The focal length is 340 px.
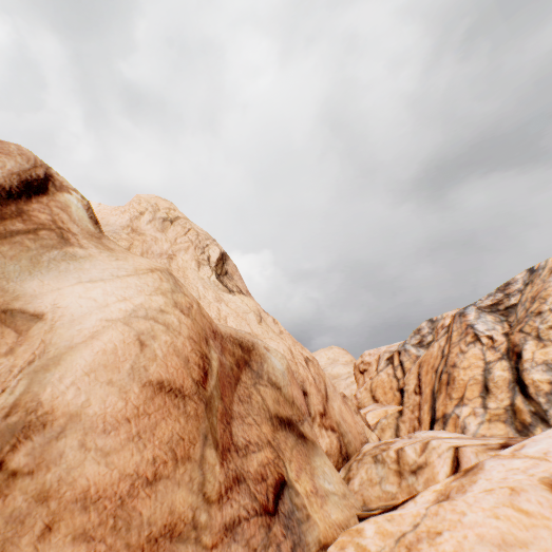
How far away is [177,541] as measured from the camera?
14.5 feet

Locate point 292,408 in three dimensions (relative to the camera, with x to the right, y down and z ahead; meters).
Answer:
(0.42, 3.52, 8.78)

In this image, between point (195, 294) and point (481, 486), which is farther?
point (195, 294)

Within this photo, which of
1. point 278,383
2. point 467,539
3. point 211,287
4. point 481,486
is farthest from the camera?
point 211,287

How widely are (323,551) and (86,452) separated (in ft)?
15.5

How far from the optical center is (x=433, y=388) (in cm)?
2279

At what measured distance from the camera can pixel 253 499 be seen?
5.31 metres

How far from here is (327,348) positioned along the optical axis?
202 ft

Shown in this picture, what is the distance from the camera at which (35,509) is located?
3.73 meters

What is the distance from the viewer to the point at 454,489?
6.25m

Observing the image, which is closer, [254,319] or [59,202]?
[59,202]

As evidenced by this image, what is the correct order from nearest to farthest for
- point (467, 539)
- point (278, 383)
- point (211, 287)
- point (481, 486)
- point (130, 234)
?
1. point (467, 539)
2. point (481, 486)
3. point (278, 383)
4. point (211, 287)
5. point (130, 234)

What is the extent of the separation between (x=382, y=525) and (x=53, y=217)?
8.93 metres

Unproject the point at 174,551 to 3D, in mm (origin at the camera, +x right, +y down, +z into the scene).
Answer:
(-1389, 3760, 4369)

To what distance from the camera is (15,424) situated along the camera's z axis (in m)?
4.05

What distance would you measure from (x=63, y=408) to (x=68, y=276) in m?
2.73

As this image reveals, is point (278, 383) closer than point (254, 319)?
Yes

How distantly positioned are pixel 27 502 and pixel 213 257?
512 inches

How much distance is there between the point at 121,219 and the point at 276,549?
589 inches

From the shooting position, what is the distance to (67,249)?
22.1 ft

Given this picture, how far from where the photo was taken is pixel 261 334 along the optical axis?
1387 cm

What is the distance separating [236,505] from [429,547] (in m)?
3.03

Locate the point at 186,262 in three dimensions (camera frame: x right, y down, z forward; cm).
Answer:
(-399, -57, 1467)
